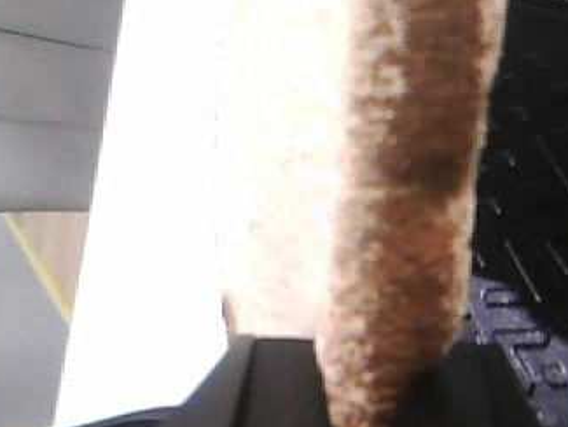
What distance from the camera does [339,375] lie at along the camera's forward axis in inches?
3.87

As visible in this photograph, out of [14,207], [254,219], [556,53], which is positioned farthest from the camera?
[14,207]

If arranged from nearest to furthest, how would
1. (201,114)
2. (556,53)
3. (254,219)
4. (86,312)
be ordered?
(254,219)
(556,53)
(201,114)
(86,312)

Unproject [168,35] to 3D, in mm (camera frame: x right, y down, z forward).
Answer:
(-69, -106, 524)

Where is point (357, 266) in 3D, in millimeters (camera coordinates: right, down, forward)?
(8, 6, 93)

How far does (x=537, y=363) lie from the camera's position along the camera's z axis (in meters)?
0.19

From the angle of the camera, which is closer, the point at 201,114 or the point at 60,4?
the point at 201,114

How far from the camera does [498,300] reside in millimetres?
205

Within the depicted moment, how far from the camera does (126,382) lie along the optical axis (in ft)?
1.79

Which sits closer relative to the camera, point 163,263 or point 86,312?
point 163,263

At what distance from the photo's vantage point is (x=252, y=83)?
5.24 inches

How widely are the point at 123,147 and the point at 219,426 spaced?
1.640 feet

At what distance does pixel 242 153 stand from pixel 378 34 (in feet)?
0.20

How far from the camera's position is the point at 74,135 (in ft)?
4.24

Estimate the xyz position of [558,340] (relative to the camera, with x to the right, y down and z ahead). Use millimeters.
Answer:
(62, 29, 189)

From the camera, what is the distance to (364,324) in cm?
9.5

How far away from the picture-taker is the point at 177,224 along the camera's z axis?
1.635 feet

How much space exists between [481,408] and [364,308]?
0.057ft

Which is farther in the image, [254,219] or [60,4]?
[60,4]

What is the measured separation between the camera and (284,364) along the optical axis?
0.11 m

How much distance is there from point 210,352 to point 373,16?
379 millimetres

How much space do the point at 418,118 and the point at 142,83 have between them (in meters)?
0.48

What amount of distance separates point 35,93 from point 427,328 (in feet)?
4.08
